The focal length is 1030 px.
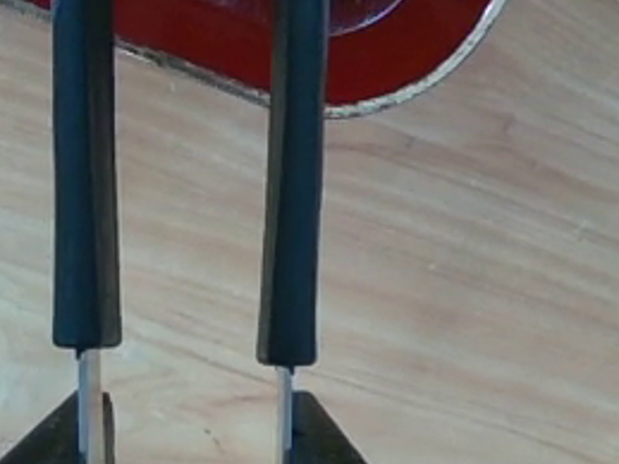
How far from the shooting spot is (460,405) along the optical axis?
256 millimetres

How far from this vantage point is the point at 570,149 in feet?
0.739

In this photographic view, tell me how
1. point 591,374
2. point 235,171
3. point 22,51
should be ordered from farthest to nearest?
1. point 591,374
2. point 235,171
3. point 22,51

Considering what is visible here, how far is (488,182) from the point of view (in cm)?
22.5

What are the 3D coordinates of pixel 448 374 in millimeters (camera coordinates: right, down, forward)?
(33, 35, 250)

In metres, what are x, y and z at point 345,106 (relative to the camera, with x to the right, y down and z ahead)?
(0.006, -0.022, 0.185)

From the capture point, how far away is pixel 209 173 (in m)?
0.210

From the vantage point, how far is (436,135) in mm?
217

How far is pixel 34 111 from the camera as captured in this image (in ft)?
0.644

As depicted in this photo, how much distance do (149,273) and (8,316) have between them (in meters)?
0.032

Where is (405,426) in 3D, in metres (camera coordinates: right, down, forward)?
(0.023, 0.049, 0.256)

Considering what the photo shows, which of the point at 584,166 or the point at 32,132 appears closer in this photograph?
the point at 32,132

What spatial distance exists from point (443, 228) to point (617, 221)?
41 mm

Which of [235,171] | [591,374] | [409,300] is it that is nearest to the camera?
[235,171]

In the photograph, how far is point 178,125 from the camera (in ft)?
0.669

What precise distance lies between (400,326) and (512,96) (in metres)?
0.059

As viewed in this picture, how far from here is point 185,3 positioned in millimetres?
187

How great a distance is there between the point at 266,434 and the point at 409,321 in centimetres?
4.5

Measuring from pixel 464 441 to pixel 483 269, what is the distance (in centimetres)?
5.2

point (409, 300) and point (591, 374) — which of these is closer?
point (409, 300)

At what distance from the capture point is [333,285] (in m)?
0.231

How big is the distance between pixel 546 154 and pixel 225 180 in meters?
0.069
